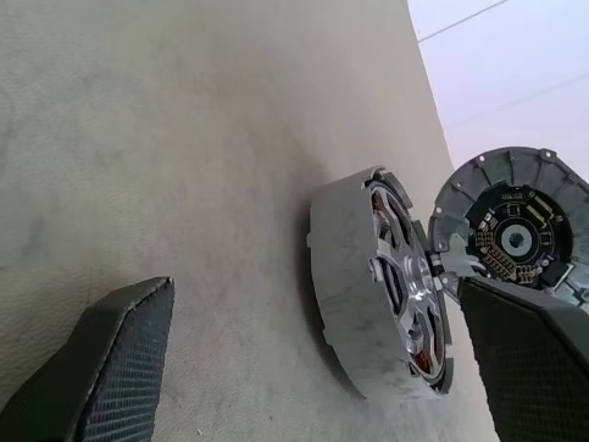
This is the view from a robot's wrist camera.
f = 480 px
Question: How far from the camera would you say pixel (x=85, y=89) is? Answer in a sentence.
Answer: Pixel (x=85, y=89) is at a depth of 0.115 m.

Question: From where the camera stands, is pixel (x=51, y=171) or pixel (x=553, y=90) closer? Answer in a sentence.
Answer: Between pixel (x=51, y=171) and pixel (x=553, y=90), the one more in the foreground is pixel (x=51, y=171).

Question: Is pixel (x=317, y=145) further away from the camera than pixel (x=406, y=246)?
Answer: yes

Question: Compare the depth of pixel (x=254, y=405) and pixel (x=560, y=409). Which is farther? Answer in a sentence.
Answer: Measured from the camera, the farther of pixel (x=254, y=405) and pixel (x=560, y=409) is pixel (x=254, y=405).

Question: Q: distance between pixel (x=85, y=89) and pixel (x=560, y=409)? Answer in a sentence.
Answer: The estimated distance from pixel (x=560, y=409) to pixel (x=85, y=89) is 0.115 m.

